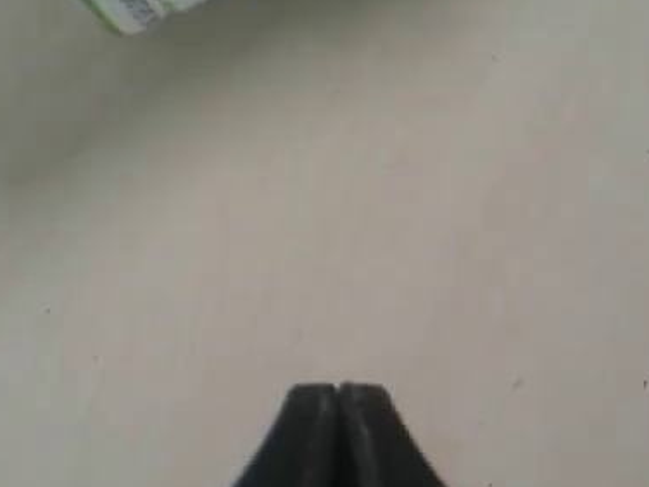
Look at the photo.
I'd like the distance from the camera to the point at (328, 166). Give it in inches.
Looks like 10.6in.
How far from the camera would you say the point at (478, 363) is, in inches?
The camera is 10.7in from the point at (478, 363).
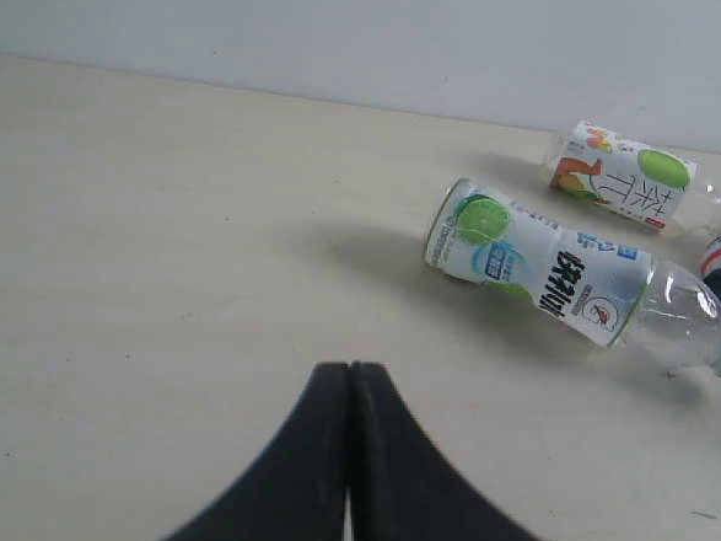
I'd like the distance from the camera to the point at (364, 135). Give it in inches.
Looks like 24.1in.
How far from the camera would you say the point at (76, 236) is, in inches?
The camera is 15.9in from the point at (76, 236).
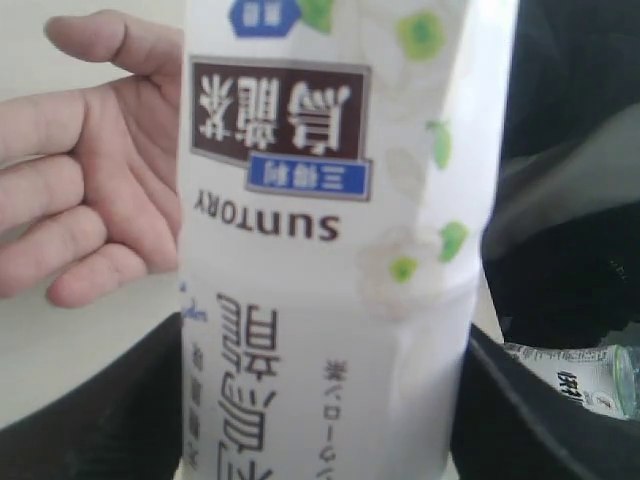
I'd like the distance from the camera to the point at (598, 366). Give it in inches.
Looks like 17.3in.
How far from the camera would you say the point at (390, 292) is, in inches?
The camera is 3.1in from the point at (390, 292).
